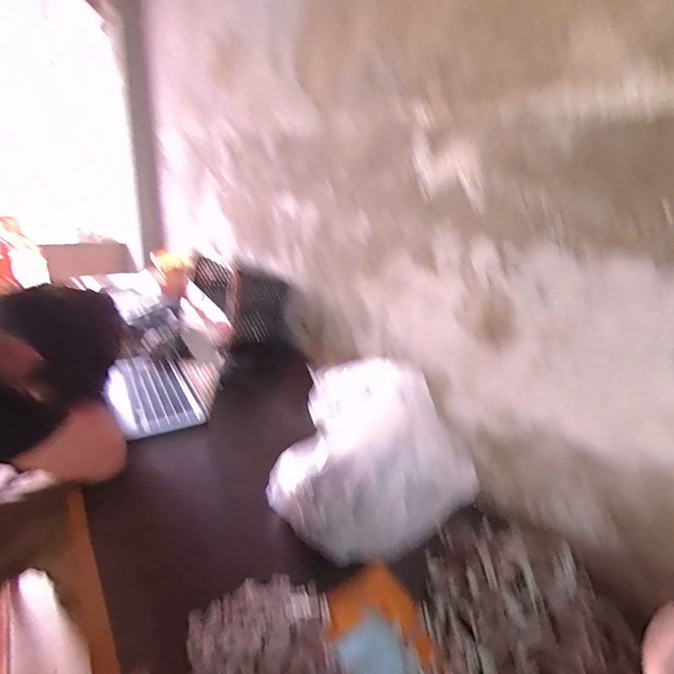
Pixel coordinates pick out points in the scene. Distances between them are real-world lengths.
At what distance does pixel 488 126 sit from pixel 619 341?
1.178ft

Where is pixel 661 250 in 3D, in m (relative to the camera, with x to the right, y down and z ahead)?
(0.370, -0.099, 0.440)

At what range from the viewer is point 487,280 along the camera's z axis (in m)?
0.621

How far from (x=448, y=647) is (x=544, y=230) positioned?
53.0 cm

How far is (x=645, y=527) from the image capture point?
1.608 ft

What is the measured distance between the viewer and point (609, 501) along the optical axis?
1.710ft

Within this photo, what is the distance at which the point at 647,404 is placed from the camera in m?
0.473

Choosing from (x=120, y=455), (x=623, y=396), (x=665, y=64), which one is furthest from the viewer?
(x=120, y=455)

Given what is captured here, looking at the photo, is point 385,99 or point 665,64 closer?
point 665,64

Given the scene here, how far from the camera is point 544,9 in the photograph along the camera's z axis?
49.6 centimetres

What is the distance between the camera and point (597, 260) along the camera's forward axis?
493mm

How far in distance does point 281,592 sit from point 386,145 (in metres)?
0.741

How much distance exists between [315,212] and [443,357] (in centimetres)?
51.8

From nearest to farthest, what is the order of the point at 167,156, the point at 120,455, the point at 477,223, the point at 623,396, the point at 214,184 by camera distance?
the point at 623,396, the point at 477,223, the point at 120,455, the point at 214,184, the point at 167,156

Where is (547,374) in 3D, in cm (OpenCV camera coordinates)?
(30.7, 5.4, 56.2)

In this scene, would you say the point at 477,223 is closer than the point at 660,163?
No

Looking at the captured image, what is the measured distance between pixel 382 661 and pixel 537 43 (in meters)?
0.770

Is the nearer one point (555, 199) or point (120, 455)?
point (555, 199)

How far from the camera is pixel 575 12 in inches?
18.36

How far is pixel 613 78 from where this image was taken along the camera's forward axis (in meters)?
0.448

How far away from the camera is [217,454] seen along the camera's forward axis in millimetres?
777

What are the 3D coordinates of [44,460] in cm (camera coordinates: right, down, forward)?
(-45.4, 19.1, 60.1)

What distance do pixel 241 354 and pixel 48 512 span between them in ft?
1.663
